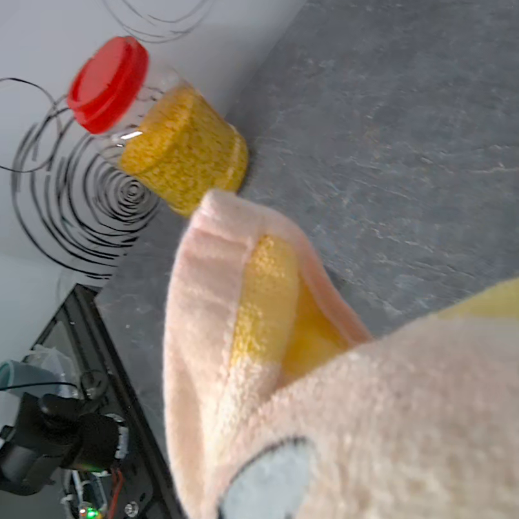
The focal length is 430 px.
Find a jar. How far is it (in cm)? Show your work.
Pixel: (149, 117)
Edges: (122, 168), (195, 89)
Apparent size = √((195 - 122)² + (168 - 89)²) = 108 px
Actual size ≈ 12.6 cm
Depth = focal length × actual size / apparent size = 430 × 12.6 / 108 = 50.2 cm
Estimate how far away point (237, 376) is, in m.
0.090
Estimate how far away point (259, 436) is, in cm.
6.9
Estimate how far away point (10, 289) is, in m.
0.710
